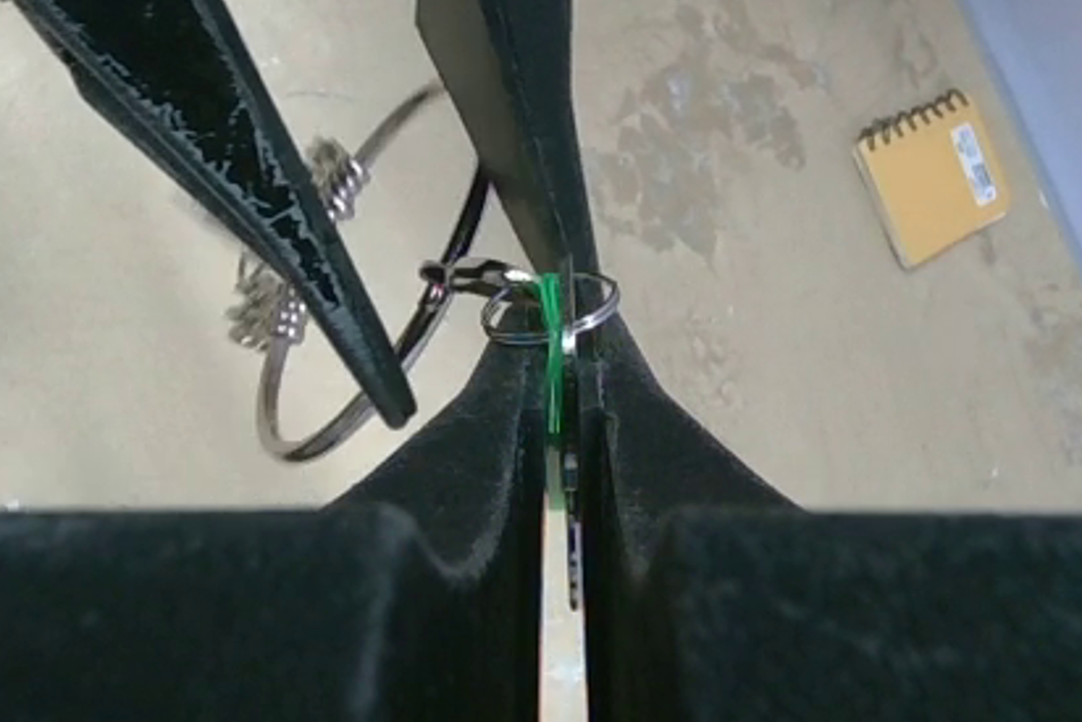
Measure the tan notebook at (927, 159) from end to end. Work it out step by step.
Physical span ≈ 8.3 cm
Edge pixels: (907, 112), (960, 237)
Span in the image = √((960 − 907)² + (237 − 112)²) = 136 px
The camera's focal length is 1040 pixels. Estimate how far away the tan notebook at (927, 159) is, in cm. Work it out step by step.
Depth = focal length × physical span / span in the image = 1040 × 8.3 / 136 = 63.5 cm
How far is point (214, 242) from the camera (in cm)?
43.6
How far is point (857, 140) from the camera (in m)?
0.614
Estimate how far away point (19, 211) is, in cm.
40.4
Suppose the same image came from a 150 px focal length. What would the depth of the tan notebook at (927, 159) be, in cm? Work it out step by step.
Depth = focal length × physical span / span in the image = 150 × 8.3 / 136 = 9.2 cm
